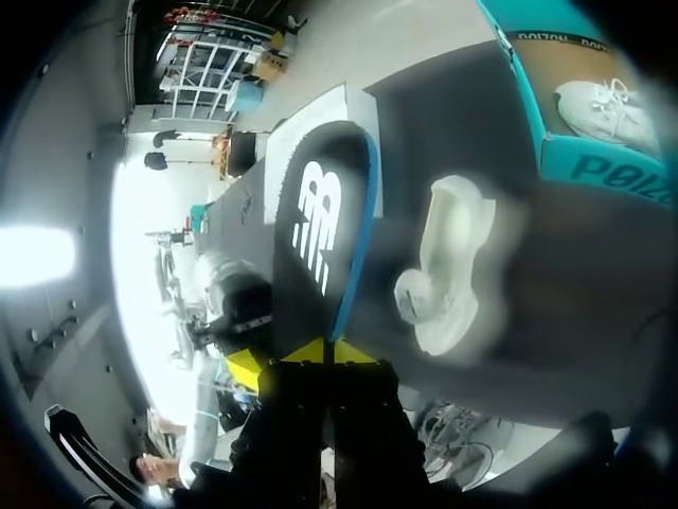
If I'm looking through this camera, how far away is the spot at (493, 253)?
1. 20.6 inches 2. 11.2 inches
2

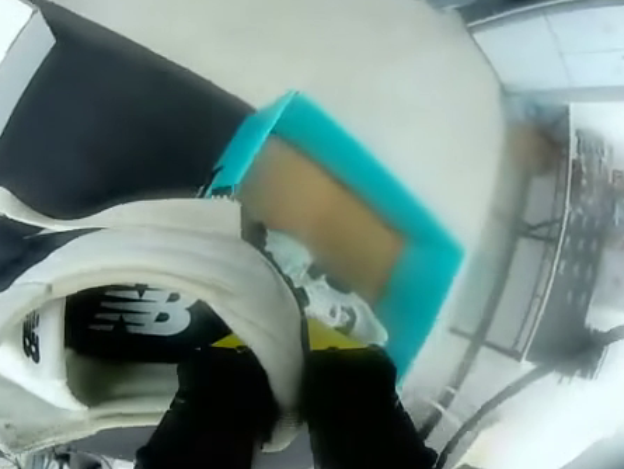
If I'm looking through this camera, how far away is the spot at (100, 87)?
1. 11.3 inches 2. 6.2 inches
1

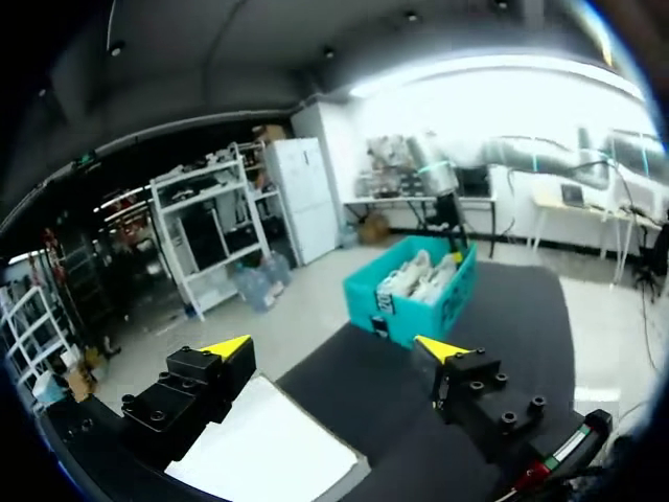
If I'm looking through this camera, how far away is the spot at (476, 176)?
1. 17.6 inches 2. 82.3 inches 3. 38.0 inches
2

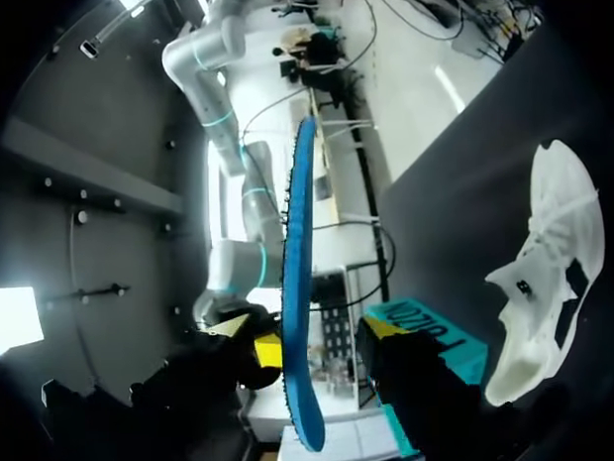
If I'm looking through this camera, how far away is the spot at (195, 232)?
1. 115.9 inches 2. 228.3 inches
1

